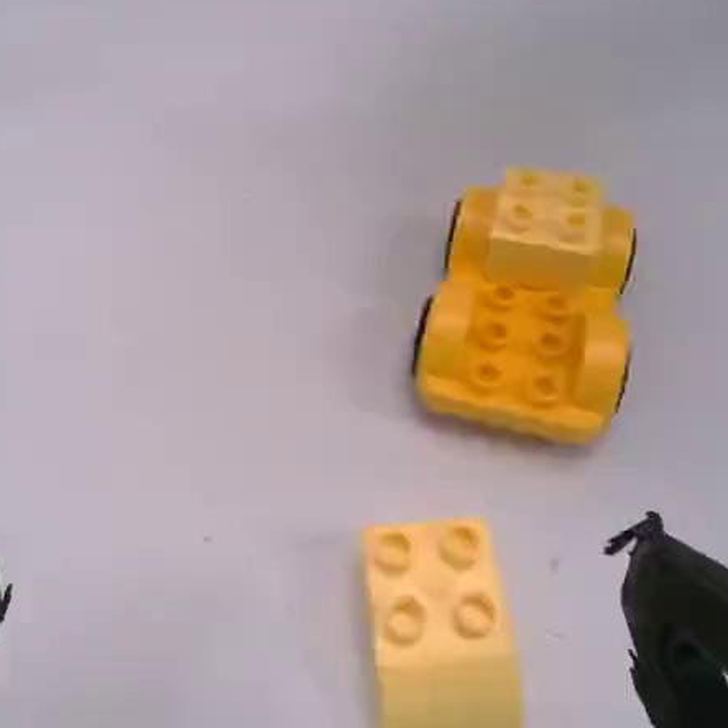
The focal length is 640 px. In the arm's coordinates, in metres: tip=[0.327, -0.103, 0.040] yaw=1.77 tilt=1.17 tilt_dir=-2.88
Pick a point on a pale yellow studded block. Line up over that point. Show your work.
Pale yellow studded block: at (444, 641)
Going straight down, the gripper lands at: (356, 696)
Offset right in the picture ≈ 0.020 m
Offset up in the picture ≈ 0.005 m
Picture right, in the arm's axes = (cos(yaw), sin(yaw)) = (cos(1.77), sin(1.77)) = (-0.198, 0.980)
Picture up, in the arm's axes = (-sin(yaw), cos(yaw)) = (-0.980, -0.198)
Move = offset right × picture right + offset up × picture up = 0.020 × (-0.198, 0.980) + 0.005 × (-0.980, -0.198) = (-0.009, 0.019) m
Goal = tip + move = (0.327, -0.103) + (-0.009, 0.019) = (0.318, -0.084) m
Length of the move = √((-0.009)² + 0.019²) = 0.021 m
Lined up before the move (within 0.02 m)? 0.021 ≥ 0.02, so no
